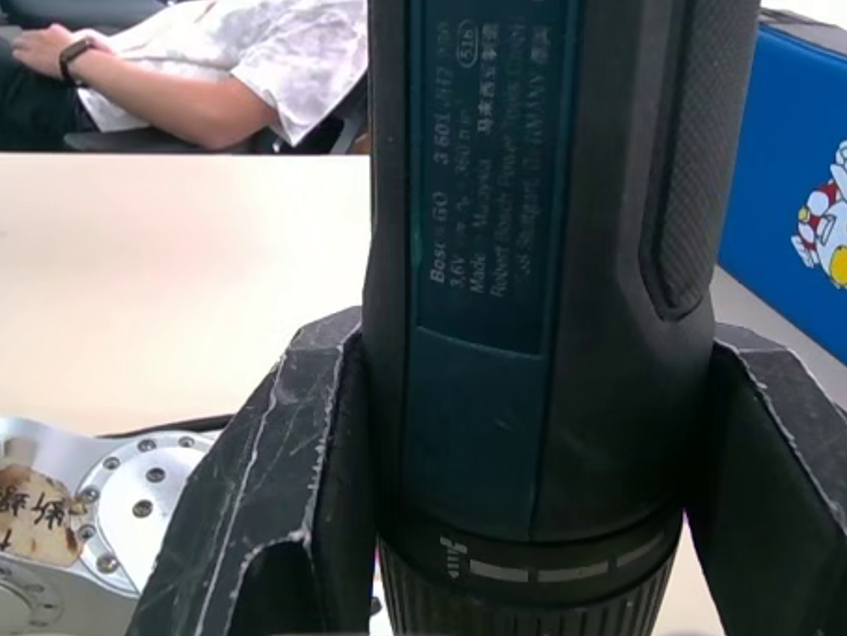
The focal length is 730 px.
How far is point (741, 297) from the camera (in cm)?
57.3
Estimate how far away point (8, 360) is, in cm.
37.7
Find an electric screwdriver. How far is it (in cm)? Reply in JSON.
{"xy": [564, 40], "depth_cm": 5.7}
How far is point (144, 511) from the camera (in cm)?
20.0
